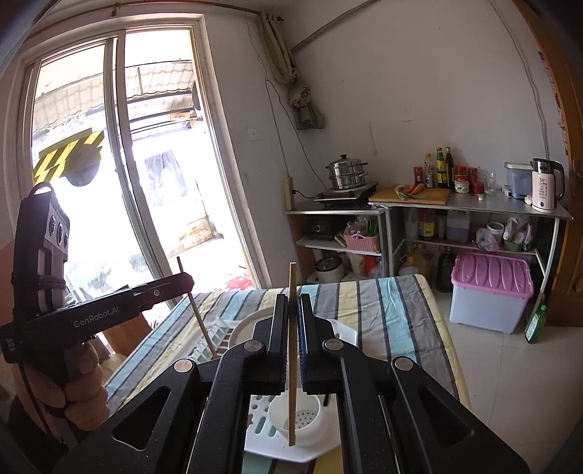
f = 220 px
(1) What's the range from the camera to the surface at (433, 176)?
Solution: 118.6 centimeters
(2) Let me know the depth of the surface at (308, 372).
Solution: 7.0 centimeters
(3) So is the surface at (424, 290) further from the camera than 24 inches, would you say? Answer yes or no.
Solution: no
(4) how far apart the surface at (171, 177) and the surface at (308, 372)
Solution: 313.9 centimeters
